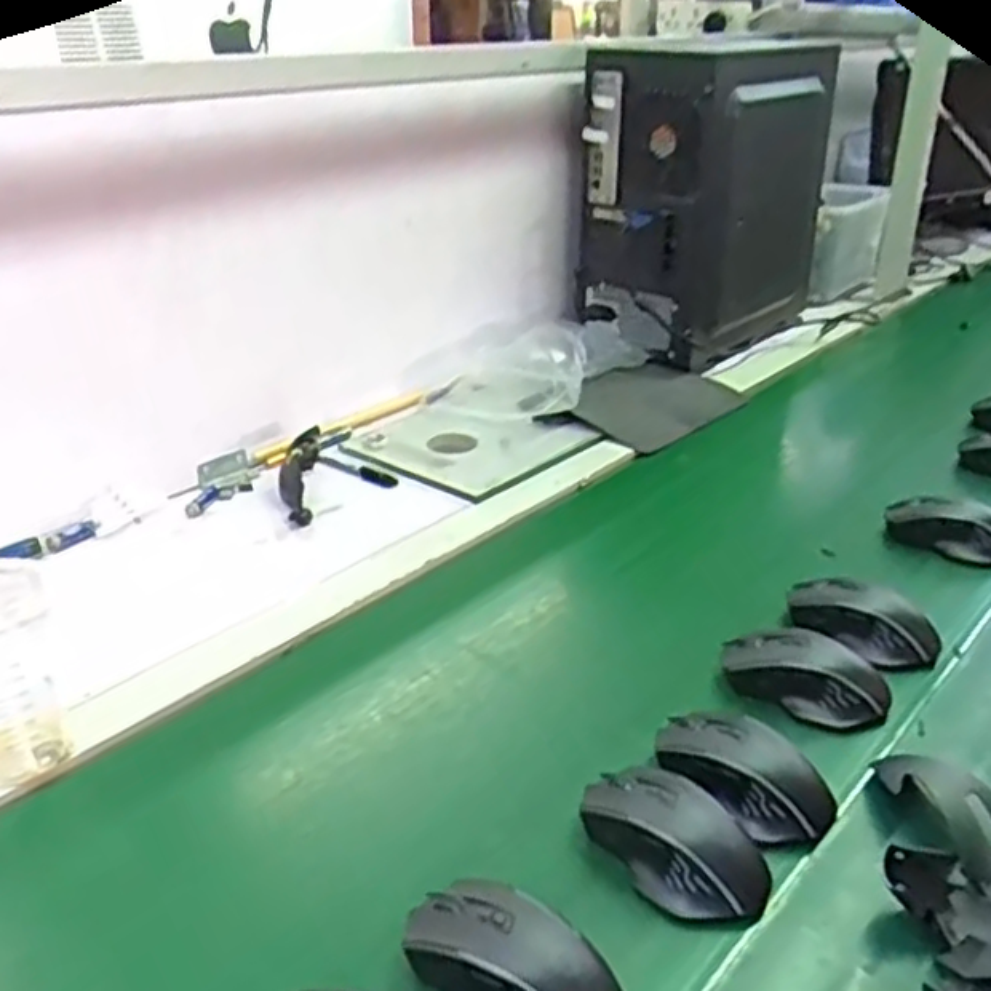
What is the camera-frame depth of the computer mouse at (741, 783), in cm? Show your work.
Edge pixels: (669, 717), (821, 838)
Physical size parallel to the image plane ≈ 12.2 cm
Size in pixels = sqrt((821 - 669)^2 + (838 - 717)^2) = 194 px
Focal length ≈ 1000 px
Depth = focal length * physical size / size in pixels = 1000 * 12.2 / 194 = 62.9 cm
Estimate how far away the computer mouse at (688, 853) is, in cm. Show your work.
Edge pixels: (613, 772), (745, 919)
Physical size parallel to the image plane ≈ 11.5 cm
Size in pixels = sqrt((745 - 613)^2 + (919 - 772)^2) = 198 px
Depth = focal length * physical size / size in pixels = 1000 * 11.5 / 198 = 58.1 cm
